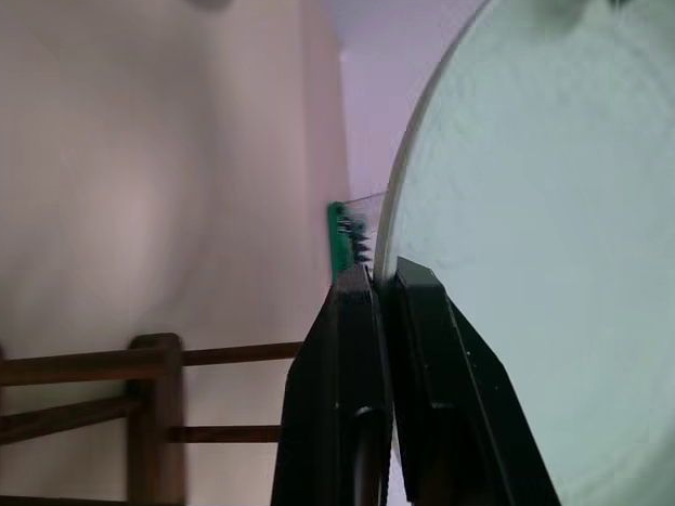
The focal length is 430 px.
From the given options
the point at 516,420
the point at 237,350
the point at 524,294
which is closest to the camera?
the point at 516,420

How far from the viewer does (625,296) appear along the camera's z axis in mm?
154

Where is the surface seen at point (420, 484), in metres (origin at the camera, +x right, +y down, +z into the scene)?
(0.013, 0.036, 0.066)

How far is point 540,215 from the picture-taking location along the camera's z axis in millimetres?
133

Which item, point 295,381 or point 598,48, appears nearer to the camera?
point 295,381

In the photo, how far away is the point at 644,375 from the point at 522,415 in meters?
0.131

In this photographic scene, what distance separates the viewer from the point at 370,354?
0.066m

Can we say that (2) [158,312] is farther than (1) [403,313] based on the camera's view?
Yes

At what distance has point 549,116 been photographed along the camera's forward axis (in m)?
0.131

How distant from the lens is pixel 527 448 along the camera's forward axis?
0.058m

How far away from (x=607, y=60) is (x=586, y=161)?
33 millimetres

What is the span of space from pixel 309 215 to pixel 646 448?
38.3cm

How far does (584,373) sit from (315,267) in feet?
1.171

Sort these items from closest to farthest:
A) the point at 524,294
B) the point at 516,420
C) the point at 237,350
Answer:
1. the point at 516,420
2. the point at 524,294
3. the point at 237,350

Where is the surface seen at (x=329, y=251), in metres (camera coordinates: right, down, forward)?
(-0.009, -0.001, 0.542)

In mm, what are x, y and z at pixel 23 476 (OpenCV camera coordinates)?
(-113, 81, 152)

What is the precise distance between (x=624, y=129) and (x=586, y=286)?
0.184ft

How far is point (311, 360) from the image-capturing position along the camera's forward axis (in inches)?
2.67

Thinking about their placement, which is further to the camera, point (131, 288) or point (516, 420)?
point (131, 288)

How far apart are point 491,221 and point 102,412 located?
174 mm

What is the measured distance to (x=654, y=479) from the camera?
0.152 metres

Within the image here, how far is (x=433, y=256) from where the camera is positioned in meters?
0.114

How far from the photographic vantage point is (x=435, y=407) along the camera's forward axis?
60 mm
